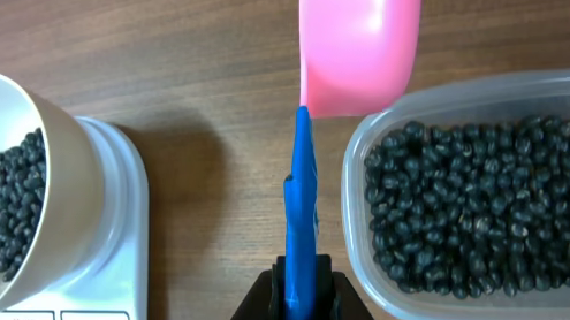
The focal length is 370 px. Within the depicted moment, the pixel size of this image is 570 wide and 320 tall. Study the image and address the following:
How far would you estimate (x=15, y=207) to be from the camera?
29.9 cm

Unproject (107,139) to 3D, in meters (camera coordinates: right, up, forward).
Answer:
(-0.140, 0.016, 0.303)

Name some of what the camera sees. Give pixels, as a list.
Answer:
- pink scoop (361, 20)

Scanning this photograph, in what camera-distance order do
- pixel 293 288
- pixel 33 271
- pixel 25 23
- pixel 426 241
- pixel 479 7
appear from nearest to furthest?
pixel 293 288, pixel 426 241, pixel 33 271, pixel 479 7, pixel 25 23

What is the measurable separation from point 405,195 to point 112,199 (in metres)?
0.213

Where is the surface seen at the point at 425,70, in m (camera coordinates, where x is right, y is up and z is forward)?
(0.099, 0.063, 0.257)

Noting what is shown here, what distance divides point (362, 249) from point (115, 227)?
0.635ft

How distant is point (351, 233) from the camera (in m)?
0.188

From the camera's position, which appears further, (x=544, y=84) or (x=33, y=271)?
(x=33, y=271)

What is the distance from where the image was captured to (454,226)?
0.673 feet

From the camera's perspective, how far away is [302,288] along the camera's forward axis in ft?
0.252

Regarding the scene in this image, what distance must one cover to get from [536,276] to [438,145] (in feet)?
0.276

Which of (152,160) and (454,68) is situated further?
(152,160)

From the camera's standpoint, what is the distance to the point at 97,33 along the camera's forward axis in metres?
0.370

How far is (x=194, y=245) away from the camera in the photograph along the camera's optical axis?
0.300 meters

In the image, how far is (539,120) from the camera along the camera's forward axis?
0.657 ft

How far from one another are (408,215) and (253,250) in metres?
0.129

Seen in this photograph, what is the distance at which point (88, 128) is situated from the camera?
0.302 meters
